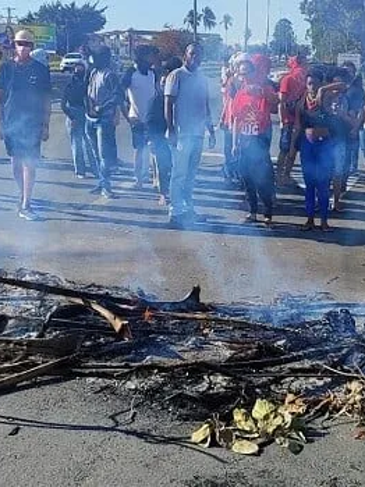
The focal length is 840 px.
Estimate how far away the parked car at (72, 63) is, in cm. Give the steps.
Edge pixels: (59, 68), (83, 56)
Actual size ≈ 35.3 cm
Size in pixels = √((83 - 59)² + (68 - 56)²) = 27 px
Depth = focal length × actual size / size in pixels = 840 × 35.3 / 27 = 1098.2 cm
